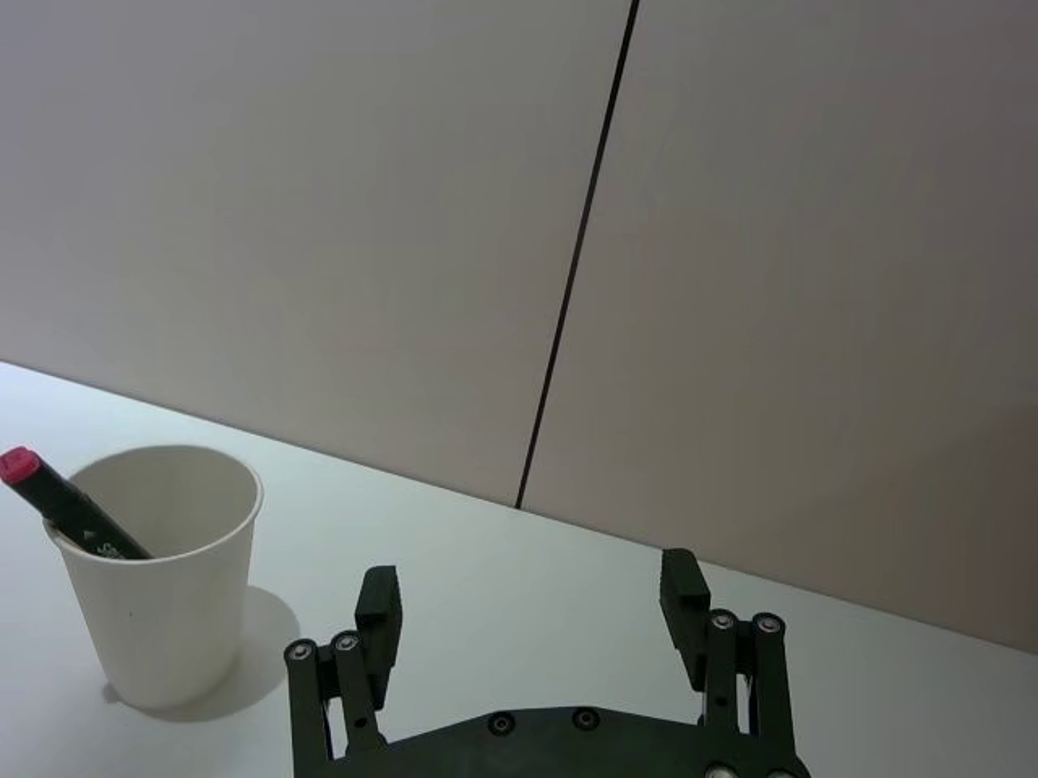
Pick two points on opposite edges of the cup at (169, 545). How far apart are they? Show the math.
Physical span ≈ 12.7 cm
Edge pixels: (131, 450), (222, 676)
Apparent span = √((222 - 131)² + (676 - 450)²) = 244 px
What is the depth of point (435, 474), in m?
0.53
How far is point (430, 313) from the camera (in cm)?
46.6
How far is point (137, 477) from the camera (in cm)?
32.1
